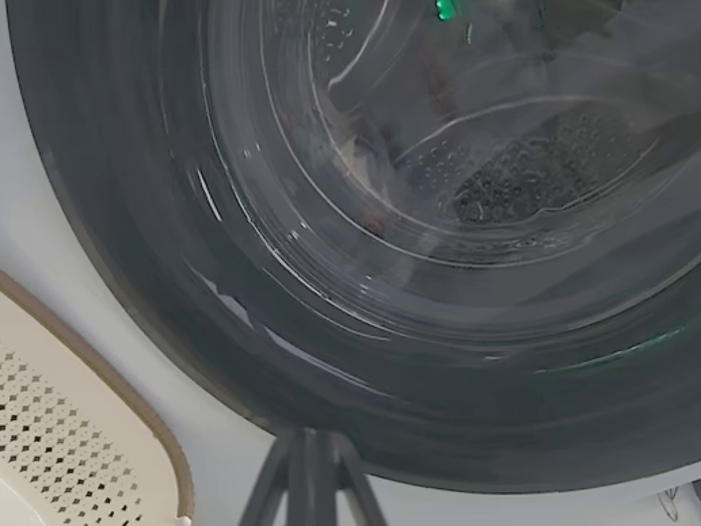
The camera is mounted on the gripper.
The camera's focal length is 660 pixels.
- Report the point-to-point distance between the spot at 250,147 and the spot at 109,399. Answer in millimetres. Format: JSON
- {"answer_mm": 208}
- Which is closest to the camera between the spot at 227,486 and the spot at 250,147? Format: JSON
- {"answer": "spot at 250,147"}
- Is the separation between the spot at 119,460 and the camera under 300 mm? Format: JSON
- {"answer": false}
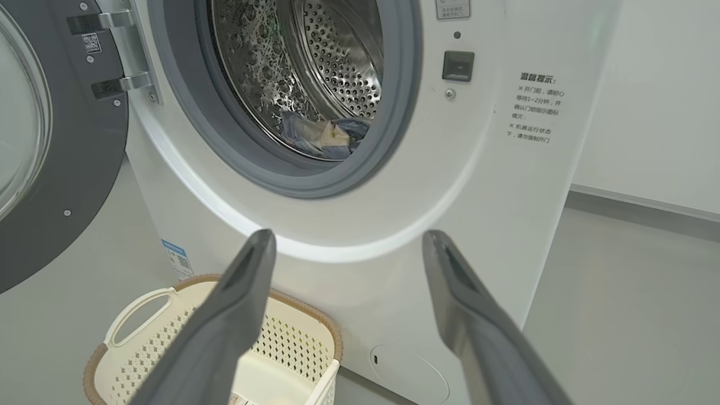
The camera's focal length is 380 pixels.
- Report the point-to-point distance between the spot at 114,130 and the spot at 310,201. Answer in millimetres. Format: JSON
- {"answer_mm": 268}
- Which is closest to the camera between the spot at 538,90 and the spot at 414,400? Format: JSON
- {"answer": "spot at 538,90"}
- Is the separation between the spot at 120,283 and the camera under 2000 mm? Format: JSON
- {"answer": true}
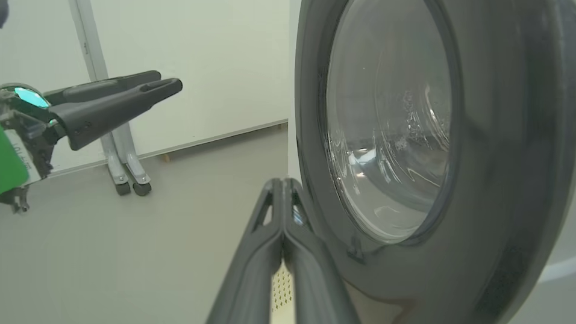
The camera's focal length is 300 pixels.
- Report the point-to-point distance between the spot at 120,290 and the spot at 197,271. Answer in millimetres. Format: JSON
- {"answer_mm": 202}
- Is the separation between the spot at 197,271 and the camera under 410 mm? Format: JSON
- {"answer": false}
